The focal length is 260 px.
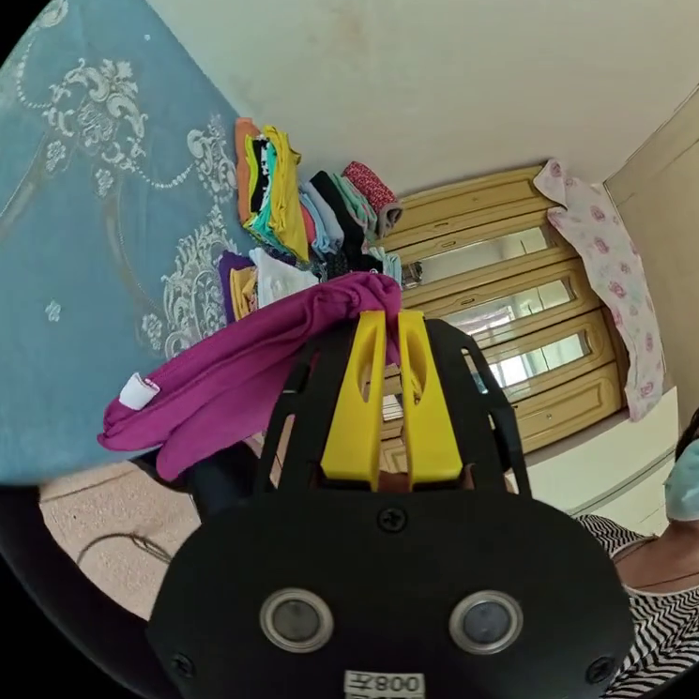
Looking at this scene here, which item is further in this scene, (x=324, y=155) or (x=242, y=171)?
(x=324, y=155)

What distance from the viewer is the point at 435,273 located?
188.3 cm

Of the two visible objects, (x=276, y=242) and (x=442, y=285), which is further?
(x=442, y=285)

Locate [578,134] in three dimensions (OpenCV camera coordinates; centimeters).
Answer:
(173.3, -166.3, 107.0)

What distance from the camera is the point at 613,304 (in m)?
1.261

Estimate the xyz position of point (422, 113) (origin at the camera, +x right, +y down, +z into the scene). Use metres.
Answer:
(0.358, -1.303, 1.053)

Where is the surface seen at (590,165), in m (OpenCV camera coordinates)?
(2.354, -1.810, 1.456)

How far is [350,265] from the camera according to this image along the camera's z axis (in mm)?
1250

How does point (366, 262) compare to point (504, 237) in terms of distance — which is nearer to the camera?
point (366, 262)

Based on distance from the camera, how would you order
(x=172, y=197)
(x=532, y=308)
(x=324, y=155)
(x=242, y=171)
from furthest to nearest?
(x=532, y=308) → (x=324, y=155) → (x=242, y=171) → (x=172, y=197)

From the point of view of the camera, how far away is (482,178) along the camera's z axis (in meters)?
1.677

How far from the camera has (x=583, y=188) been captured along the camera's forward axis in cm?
140.3

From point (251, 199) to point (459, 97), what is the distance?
1239mm

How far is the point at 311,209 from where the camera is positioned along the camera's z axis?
51.64 inches

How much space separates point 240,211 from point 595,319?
2.440 m

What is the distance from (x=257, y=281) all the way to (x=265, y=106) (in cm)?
90.5

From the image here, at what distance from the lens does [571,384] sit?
5.183 ft

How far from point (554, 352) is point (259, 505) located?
7.365 ft

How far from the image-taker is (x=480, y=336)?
5.897 feet

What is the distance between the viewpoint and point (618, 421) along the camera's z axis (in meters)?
1.391

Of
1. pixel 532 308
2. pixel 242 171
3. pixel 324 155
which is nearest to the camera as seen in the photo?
pixel 242 171

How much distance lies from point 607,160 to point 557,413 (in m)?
2.619

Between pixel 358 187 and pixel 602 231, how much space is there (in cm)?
200.8
